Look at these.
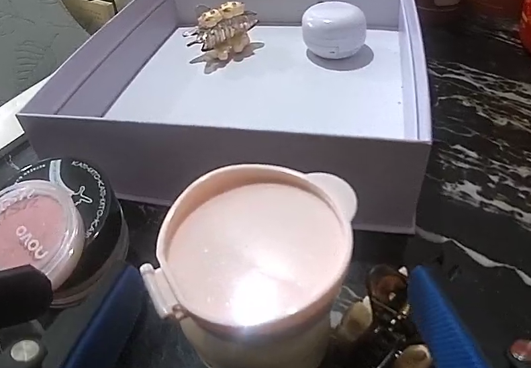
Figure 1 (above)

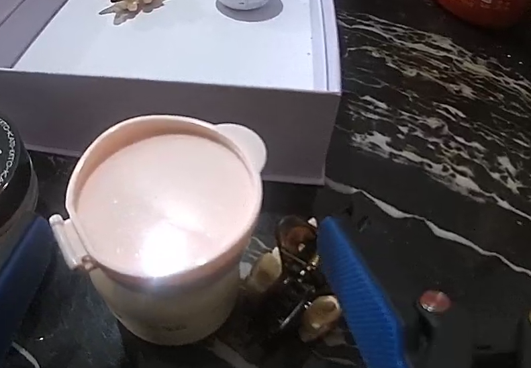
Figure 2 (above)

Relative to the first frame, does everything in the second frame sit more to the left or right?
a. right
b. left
b
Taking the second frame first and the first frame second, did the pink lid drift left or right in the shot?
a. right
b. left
a
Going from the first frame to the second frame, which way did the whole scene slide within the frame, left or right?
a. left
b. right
a
